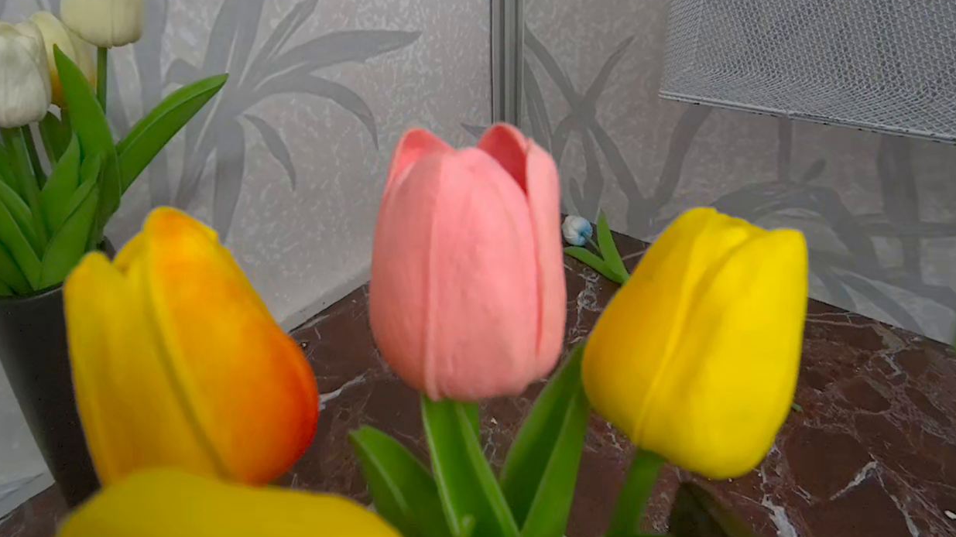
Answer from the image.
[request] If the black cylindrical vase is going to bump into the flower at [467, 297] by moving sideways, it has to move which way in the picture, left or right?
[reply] right
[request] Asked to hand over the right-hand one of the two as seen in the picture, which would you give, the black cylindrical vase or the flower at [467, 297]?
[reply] the flower
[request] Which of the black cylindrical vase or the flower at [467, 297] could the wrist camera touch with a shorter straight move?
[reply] the flower
